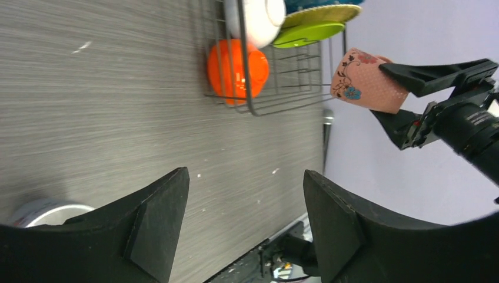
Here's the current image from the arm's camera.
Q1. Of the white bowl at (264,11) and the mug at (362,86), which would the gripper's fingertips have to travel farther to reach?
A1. The white bowl.

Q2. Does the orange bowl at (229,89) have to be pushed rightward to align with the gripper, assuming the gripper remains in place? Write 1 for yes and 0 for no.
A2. 1

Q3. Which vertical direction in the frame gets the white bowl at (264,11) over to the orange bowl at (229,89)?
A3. Down.

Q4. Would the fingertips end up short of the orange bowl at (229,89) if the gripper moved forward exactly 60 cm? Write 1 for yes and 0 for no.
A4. 0

